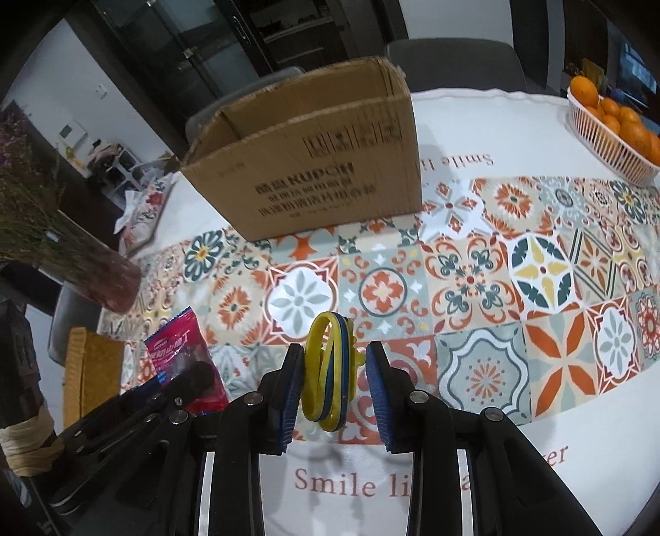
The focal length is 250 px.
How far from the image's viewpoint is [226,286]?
326 mm

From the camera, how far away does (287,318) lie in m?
0.276

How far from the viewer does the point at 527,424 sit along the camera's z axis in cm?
15.4

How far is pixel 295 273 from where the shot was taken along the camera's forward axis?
0.297 metres

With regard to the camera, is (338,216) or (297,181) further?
(338,216)

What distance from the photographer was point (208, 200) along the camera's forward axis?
0.831 feet

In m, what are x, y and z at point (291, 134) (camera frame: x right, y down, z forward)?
(-0.035, -0.124, 0.183)

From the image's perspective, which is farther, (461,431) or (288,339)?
(288,339)

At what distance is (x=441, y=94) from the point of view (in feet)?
1.249

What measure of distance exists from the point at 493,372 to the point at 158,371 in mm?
271

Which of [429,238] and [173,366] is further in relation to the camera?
[429,238]

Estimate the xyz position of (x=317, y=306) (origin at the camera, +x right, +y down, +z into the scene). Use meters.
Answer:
(-0.017, 0.024, 0.270)

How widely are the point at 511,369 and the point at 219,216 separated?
468mm

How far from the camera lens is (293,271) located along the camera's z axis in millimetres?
299

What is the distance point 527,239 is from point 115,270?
661 mm

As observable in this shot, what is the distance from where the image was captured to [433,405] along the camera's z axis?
0.073 meters

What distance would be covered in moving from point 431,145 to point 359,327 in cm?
29.2

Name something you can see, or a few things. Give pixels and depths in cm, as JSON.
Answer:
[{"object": "patterned tile cloth", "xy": [474, 280], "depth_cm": 22.8}]
